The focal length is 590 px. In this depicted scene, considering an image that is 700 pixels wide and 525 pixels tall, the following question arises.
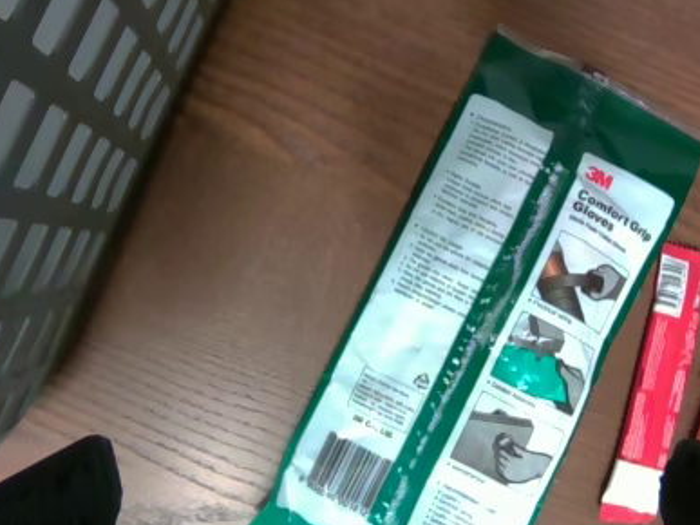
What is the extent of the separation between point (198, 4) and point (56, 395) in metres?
0.211

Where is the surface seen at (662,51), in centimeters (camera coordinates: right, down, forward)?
(18.2, -12.2, 32.8)

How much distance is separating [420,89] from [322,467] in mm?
209

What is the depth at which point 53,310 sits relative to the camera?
25.1 centimetres

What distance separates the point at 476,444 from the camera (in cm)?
30.3

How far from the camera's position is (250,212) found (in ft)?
1.056

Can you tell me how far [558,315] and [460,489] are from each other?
10.4cm

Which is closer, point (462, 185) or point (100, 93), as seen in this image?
point (100, 93)

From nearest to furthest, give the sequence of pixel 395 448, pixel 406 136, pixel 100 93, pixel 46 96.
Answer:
pixel 46 96 → pixel 100 93 → pixel 395 448 → pixel 406 136

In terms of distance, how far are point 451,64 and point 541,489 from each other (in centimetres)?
23.7

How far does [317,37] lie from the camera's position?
0.327 m

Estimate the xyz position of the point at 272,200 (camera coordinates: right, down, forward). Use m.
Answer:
(-0.041, -0.034, 0.322)

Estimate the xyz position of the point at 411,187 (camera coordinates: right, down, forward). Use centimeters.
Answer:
(3.4, -4.1, 32.3)

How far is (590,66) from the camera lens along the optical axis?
0.326 meters

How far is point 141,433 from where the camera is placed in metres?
0.317

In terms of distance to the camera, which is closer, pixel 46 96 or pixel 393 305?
pixel 46 96

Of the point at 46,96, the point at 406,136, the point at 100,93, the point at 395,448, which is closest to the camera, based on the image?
the point at 46,96

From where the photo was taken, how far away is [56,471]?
0.084m

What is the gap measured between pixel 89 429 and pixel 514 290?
23.6 centimetres

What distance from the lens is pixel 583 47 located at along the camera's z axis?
328 mm

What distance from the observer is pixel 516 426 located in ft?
0.995

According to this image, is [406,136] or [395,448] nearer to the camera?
[395,448]

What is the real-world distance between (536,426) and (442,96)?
0.186 meters
